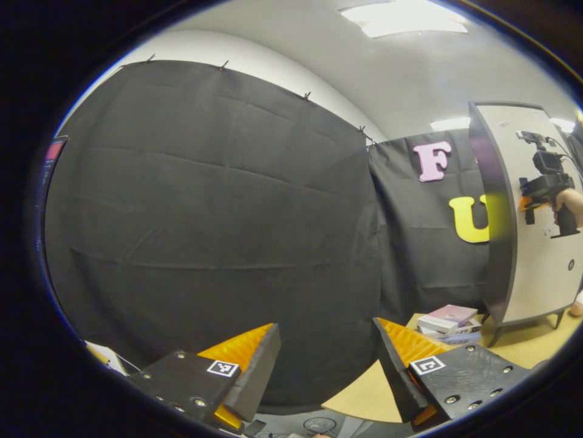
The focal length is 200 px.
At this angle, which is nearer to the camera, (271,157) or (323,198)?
(271,157)

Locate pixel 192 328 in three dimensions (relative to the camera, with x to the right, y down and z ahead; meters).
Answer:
(-0.337, 0.392, 0.473)

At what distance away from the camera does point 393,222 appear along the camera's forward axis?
3.672 feet

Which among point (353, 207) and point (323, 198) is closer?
point (323, 198)

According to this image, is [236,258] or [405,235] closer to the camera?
[236,258]

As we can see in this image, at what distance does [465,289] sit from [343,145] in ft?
4.170

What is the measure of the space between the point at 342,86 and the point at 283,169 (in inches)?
86.81

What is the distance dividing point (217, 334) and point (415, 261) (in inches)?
43.16

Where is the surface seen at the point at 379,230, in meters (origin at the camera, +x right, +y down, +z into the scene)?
(0.580, 0.090, 1.191)

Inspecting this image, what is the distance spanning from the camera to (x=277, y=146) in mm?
804

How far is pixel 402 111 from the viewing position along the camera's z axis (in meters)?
2.167

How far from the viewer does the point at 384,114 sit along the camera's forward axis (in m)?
2.389

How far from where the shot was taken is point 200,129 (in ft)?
1.912

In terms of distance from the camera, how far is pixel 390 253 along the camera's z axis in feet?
3.533

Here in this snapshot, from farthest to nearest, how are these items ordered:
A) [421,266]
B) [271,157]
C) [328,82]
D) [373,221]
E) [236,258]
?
[328,82] → [373,221] → [421,266] → [271,157] → [236,258]

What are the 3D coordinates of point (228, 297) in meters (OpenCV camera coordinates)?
(-0.220, 0.295, 0.580)

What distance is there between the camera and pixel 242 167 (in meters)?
0.685

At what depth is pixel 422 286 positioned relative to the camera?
2.874ft

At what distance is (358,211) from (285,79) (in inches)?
60.27

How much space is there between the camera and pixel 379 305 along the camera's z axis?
3.368 ft

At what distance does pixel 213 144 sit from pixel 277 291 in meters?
0.660

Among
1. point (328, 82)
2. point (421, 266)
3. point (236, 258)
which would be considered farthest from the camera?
point (328, 82)

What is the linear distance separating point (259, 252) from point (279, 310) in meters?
0.275
